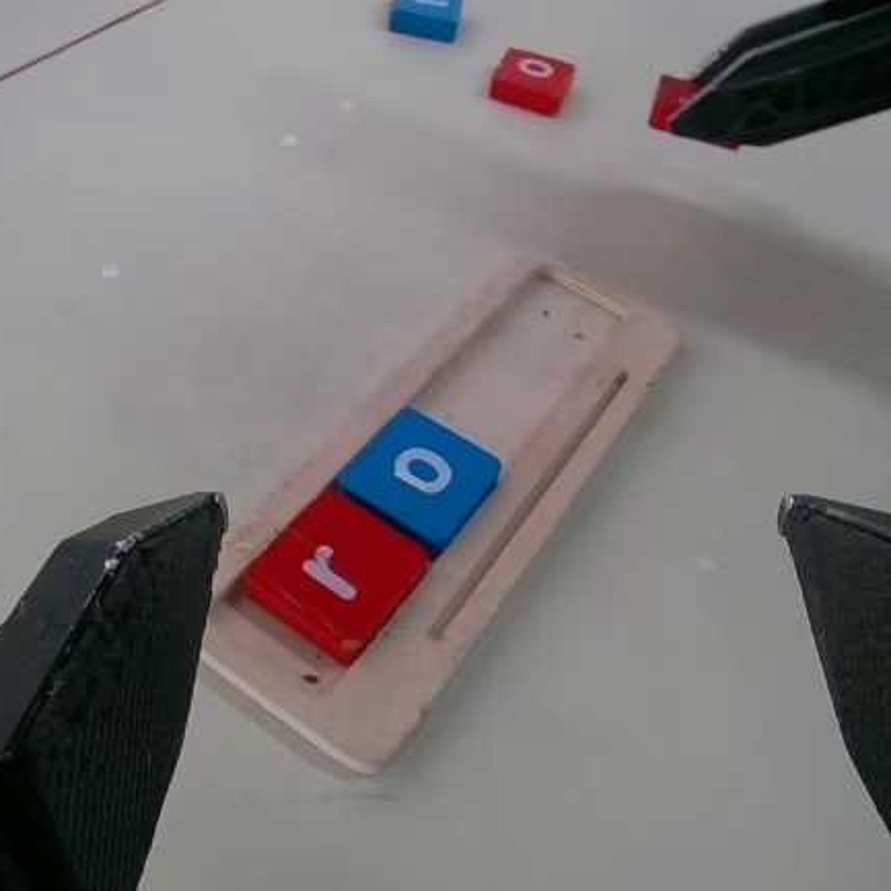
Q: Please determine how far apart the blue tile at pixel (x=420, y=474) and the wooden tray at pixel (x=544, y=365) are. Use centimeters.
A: Approx. 6.0 cm.
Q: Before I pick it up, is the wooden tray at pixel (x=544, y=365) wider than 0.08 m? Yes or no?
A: No.
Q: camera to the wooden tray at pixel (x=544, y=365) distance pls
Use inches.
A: Approx. 9.4 in.
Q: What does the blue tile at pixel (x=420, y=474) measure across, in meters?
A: Approx. 0.031 m.
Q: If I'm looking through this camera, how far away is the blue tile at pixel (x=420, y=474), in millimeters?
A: Approx. 202 mm.
